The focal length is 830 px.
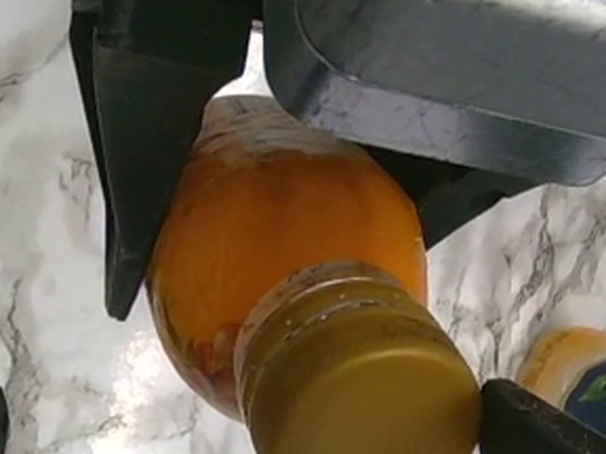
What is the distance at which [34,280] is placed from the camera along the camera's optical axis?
369 mm

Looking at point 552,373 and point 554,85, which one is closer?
point 554,85

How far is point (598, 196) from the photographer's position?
44.7cm

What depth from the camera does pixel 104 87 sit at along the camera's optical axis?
0.140 metres

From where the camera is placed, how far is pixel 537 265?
439 mm

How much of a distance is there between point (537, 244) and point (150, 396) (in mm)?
214

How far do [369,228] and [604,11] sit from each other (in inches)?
3.87

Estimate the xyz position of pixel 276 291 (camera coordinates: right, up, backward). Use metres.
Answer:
(-0.005, -0.012, -0.155)

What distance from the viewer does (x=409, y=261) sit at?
0.560ft

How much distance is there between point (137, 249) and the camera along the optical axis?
0.188m

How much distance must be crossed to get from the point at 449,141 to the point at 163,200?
3.99 inches

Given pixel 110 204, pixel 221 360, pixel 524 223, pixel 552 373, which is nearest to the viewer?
pixel 221 360

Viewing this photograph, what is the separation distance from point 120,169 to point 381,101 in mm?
99

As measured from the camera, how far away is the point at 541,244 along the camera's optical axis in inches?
17.28

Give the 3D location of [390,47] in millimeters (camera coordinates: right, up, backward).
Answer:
(7, 15, -70)

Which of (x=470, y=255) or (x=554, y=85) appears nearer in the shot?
(x=554, y=85)

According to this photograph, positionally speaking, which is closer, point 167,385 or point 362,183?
point 362,183

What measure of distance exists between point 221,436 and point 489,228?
17.2cm

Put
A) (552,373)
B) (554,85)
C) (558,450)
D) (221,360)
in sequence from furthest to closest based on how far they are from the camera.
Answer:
(552,373) > (221,360) > (558,450) > (554,85)

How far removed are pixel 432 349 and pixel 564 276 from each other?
1.084 feet

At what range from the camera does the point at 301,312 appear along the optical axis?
0.473 ft

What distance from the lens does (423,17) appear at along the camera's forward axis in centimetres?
6.7

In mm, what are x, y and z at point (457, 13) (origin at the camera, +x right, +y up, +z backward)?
(12, 17, -67)
